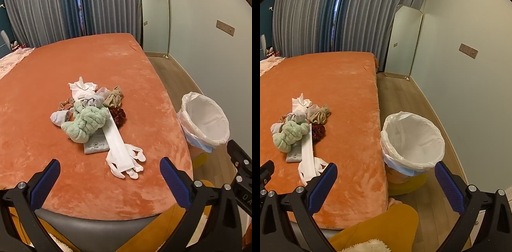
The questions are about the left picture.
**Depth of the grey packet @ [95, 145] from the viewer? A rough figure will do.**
14 in

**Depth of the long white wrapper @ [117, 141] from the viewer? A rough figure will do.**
13 in

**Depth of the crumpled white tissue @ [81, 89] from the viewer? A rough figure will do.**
22 in

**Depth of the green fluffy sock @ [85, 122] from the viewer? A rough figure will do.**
13 in

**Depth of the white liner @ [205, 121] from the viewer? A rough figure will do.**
19 in

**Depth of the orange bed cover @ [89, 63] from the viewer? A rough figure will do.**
28 in

